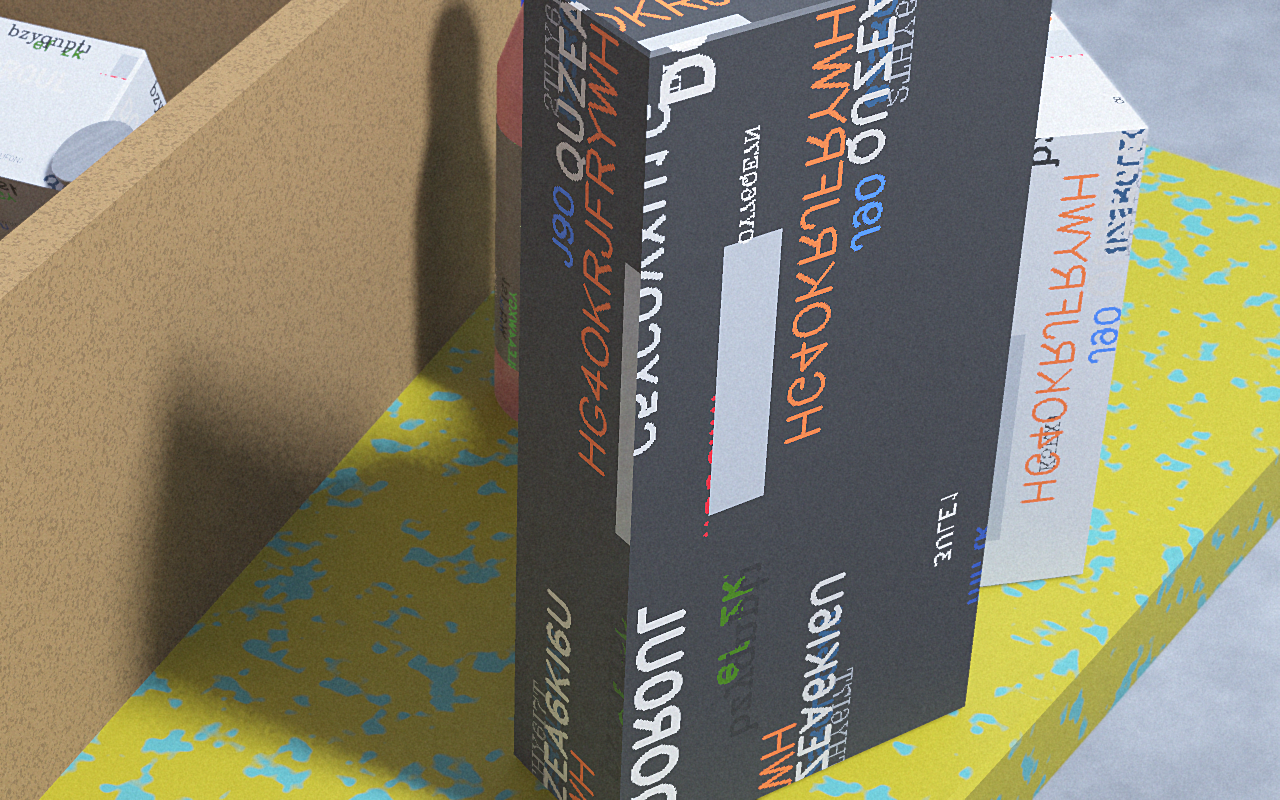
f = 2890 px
**Question:** Give me the range from the camera to the spot at (267, 411). Measure in centimetres.
**Answer:** 66.3 cm

**Question:** The spot at (1120, 454) nearer to the lens than the spot at (1225, 745)?
**Answer:** yes

**Question:** Which lies at a shorter distance from the camera: the spot at (151, 103) or the spot at (709, 713)?
**Answer:** the spot at (709, 713)

**Question:** what depth is the spot at (38, 190) at
Measure in centimetres.
**Answer:** 67.9 cm

**Question:** Report the depth value at the spot at (253, 528). Measure in centimetres.
**Answer:** 67.1 cm

